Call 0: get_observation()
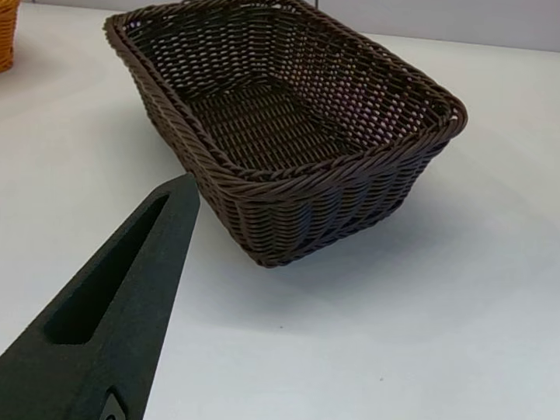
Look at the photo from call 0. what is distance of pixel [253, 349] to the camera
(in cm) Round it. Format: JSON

{"estimate_cm": 37}

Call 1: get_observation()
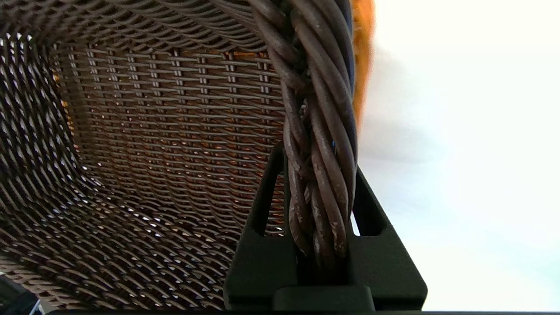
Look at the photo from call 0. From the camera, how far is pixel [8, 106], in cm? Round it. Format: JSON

{"estimate_cm": 64}

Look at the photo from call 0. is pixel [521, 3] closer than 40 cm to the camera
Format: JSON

{"estimate": false}

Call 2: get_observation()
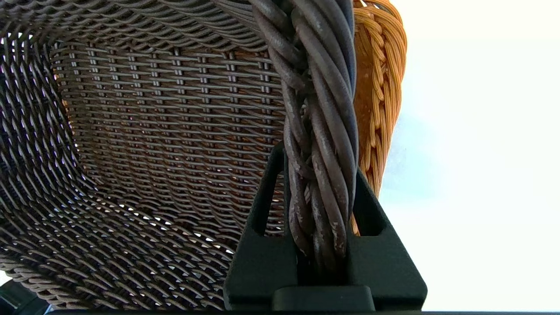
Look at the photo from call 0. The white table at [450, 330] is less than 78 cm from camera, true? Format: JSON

{"estimate": true}

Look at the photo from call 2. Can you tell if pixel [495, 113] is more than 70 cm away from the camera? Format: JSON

{"estimate": false}

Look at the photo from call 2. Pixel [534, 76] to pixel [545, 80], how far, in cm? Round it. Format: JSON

{"estimate_cm": 1}

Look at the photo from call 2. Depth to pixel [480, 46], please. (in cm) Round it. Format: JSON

{"estimate_cm": 32}

